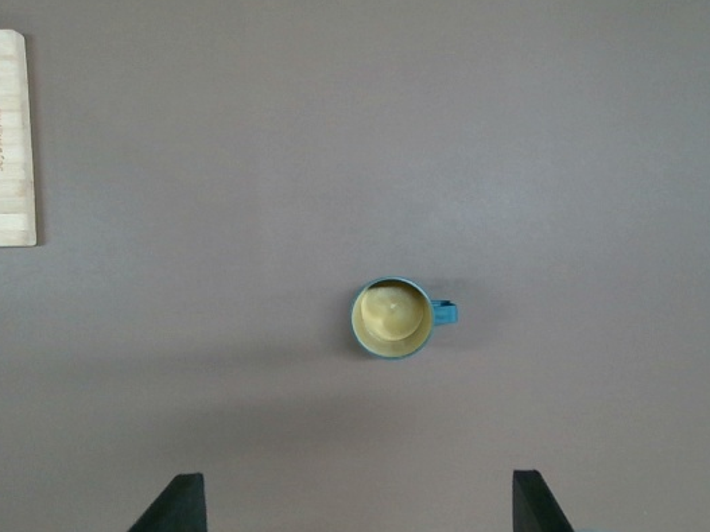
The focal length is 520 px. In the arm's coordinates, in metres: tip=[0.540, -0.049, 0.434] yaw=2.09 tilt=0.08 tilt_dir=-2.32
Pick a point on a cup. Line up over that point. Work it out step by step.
Cup: at (395, 317)
Where the gripper would land: (390, 327)
Gap right in the image ≈ 0.006 m
Gap up in the image ≈ 0.011 m
Image right, in the arm's axes = (cos(yaw), sin(yaw)) = (cos(2.09), sin(2.09)) = (-0.496, 0.868)
Image up, in the arm's axes = (-sin(yaw), cos(yaw)) = (-0.868, -0.496)
Move = gap right × image right + gap up × image up = 0.006 × (-0.496, 0.868) + 0.011 × (-0.868, -0.496) = (-0.013, 0.000) m
Target = tip + move = (0.540, -0.049) + (-0.013, 0.000) = (0.527, -0.049) m
Distance to move = √((-0.013)² + 0.000²) = 0.013 m
Lined up to begin with (within 0.02 m)? 0.013 < 0.02, so yes
